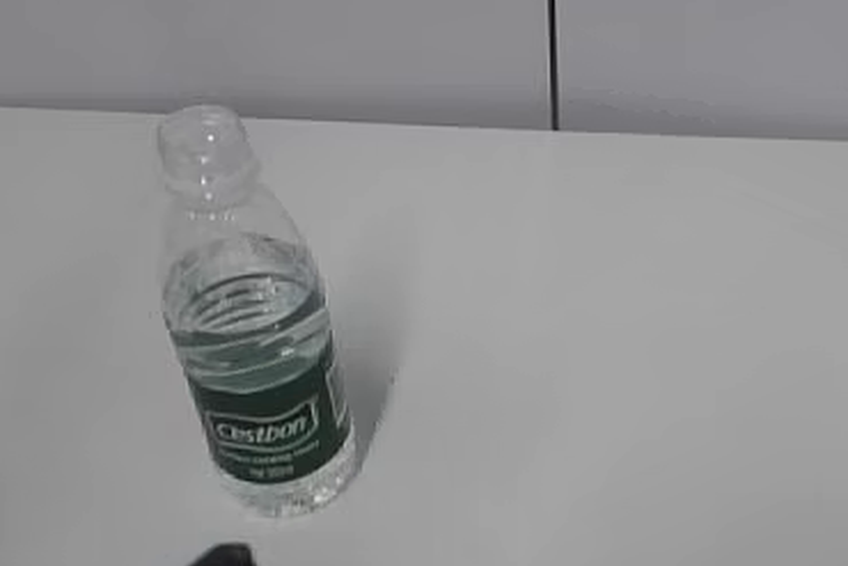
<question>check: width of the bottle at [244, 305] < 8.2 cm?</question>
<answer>Yes</answer>
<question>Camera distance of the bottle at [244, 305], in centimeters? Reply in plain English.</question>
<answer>It's roughly 41.4 cm from the lens.</answer>
